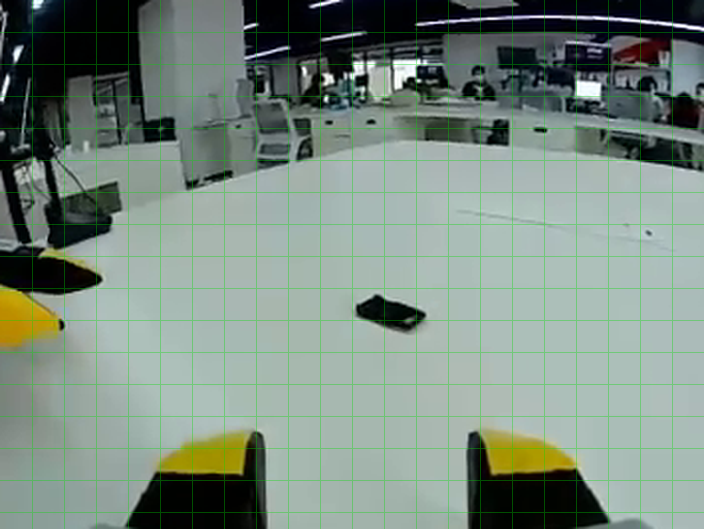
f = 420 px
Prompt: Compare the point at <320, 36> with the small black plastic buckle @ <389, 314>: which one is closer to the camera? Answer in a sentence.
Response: The small black plastic buckle @ <389, 314> is in front.

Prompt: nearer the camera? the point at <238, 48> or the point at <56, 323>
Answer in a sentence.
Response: Pretty sure it's the point at <56, 323>.

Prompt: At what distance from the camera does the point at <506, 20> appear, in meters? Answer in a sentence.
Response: The point at <506, 20> sits about 4.80m away.

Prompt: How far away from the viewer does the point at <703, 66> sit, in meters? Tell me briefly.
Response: 3.66m or so.

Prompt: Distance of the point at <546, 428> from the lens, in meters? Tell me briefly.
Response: Roughly 0.16m from the viewpoint.

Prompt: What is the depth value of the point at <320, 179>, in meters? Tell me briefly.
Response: Estimated at 0.68m.

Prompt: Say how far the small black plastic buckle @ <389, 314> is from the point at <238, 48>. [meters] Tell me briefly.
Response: Somewhere around 5.41m.

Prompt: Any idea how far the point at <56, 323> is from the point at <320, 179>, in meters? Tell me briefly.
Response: ~0.54m

